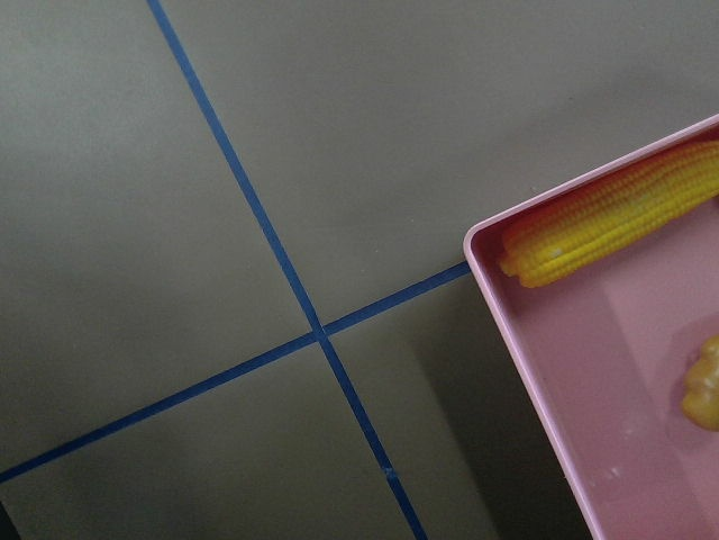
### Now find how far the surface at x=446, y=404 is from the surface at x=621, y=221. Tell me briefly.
The estimated distance from the surface at x=446, y=404 to the surface at x=621, y=221 is 19.8 cm.

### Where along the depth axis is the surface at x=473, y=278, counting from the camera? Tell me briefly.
The z-distance from the camera to the surface at x=473, y=278 is 41.9 cm.

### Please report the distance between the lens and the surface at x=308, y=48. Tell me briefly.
In this image, the depth of the surface at x=308, y=48 is roughly 42.1 cm.

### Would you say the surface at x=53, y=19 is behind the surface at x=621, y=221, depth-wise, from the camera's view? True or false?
true

